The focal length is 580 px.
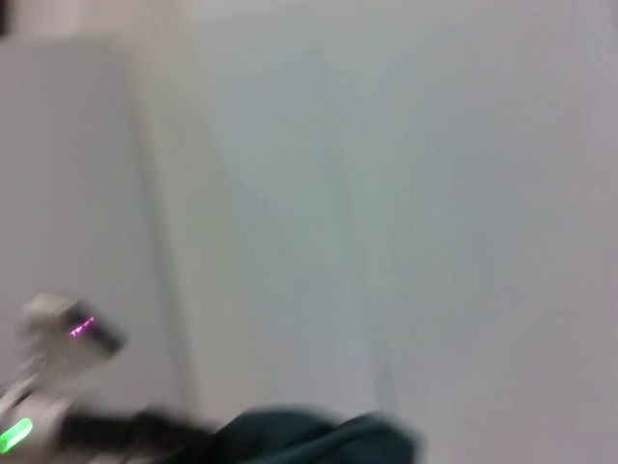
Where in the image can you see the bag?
(319, 440)

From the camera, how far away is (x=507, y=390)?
0.55 m

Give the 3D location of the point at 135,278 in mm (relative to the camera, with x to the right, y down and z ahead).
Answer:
(-387, 97, 1262)

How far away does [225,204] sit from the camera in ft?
3.44

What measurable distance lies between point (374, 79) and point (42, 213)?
32.96 inches

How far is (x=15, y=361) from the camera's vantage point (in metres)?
1.15

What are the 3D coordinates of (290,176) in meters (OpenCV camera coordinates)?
(-0.037, -0.082, 0.837)

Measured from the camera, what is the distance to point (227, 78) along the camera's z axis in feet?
3.14

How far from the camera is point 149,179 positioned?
4.222ft

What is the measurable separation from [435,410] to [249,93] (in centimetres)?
53.5

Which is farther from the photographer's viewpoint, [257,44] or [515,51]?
[257,44]

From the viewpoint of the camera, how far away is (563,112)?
1.496ft

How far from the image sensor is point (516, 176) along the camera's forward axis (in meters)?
0.50

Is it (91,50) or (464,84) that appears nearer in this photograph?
(464,84)

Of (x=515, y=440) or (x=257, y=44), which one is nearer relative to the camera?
(x=515, y=440)

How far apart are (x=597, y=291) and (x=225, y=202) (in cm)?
71.0

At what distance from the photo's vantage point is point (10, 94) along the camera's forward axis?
118.4 centimetres

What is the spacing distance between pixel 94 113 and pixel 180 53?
269 millimetres
